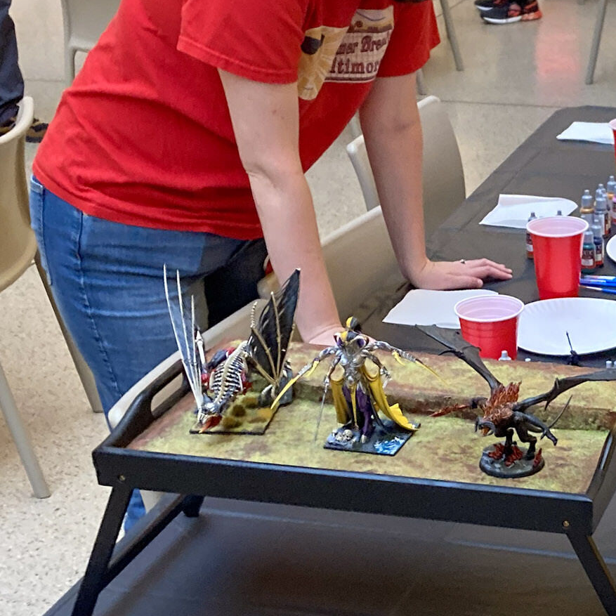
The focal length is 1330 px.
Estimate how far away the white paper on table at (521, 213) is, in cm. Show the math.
Edge pixels: (480, 222), (577, 204)
Real size ≈ 17.7 cm
Apparent size = √((577 - 480)² + (222 - 204)²) = 99 px
Depth = focal length · real size / apparent size = 1330 · 17.7 / 99 = 237.8 cm
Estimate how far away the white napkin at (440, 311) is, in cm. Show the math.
Edge pixels: (383, 320), (497, 295)
Real size ≈ 17.4 cm
Apparent size = √((497 - 383)² + (320 - 295)²) = 117 px
Depth = focal length · real size / apparent size = 1330 · 17.4 / 117 = 197.8 cm
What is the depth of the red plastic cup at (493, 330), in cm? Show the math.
Edge pixels: (454, 309), (522, 309)
Real size ≈ 9.0 cm
Apparent size = 522 - 454 = 68 px
Depth = focal length · real size / apparent size = 1330 · 9.0 / 68 = 176.0 cm
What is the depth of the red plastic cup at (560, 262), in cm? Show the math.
Edge pixels: (557, 215), (557, 298)
Real size ≈ 12.4 cm
Apparent size = 298 - 215 = 83 px
Depth = focal length · real size / apparent size = 1330 · 12.4 / 83 = 198.7 cm
